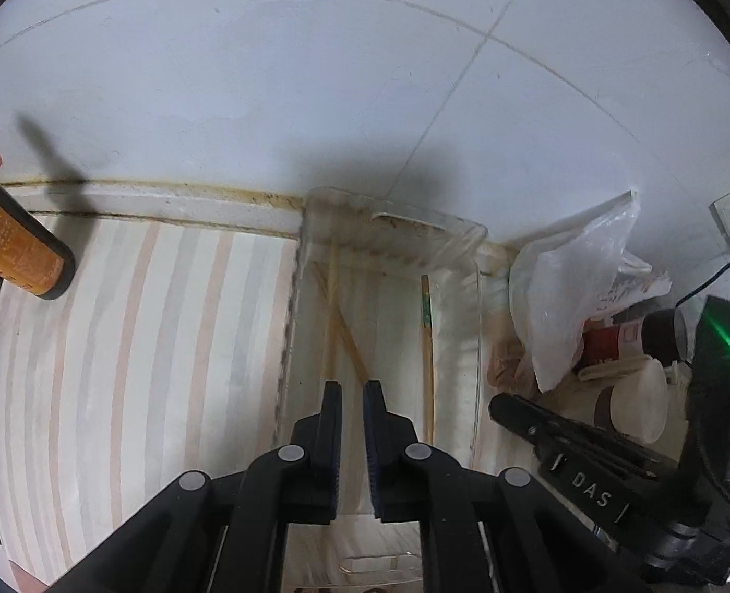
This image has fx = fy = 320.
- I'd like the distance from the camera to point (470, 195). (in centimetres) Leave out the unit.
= 23.9
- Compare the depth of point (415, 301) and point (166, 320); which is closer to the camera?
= point (166, 320)
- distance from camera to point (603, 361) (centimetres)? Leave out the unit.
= 28.1
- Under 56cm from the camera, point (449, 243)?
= yes
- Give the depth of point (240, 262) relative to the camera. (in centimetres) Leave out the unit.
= 28.1
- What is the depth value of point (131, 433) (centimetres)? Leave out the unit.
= 21.1
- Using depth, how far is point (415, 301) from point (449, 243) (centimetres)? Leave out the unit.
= 6.7
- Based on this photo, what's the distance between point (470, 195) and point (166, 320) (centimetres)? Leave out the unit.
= 28.2
